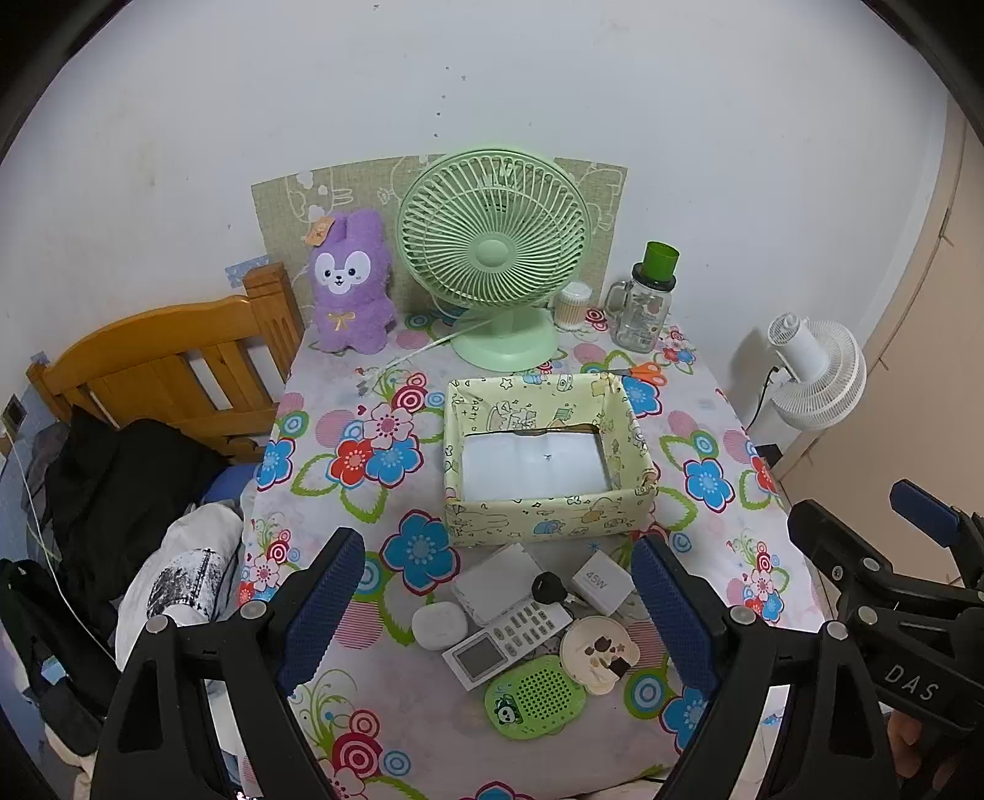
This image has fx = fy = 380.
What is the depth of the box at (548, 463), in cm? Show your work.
Real size ≈ 17.8 cm
Endpoints: (543, 375), (553, 539)
Size in the image = √((553 - 543)² + (539 - 375)²) = 164 px
Distance from the camera = focal length · real size / size in the image = 380 · 17.8 / 164 = 41.2 cm
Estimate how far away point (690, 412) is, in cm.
53.1
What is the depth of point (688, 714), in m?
0.268
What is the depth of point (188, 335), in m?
0.533
